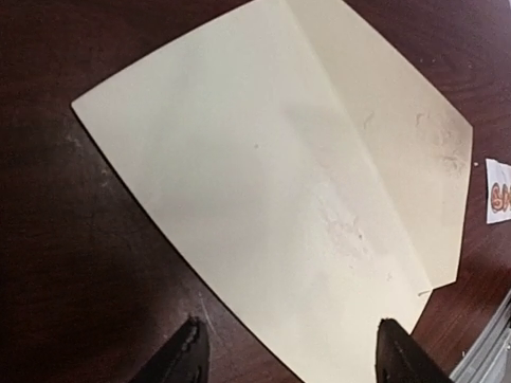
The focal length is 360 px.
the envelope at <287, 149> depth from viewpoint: 16 cm.
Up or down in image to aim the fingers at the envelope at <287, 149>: Up.
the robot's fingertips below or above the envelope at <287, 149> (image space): Below.
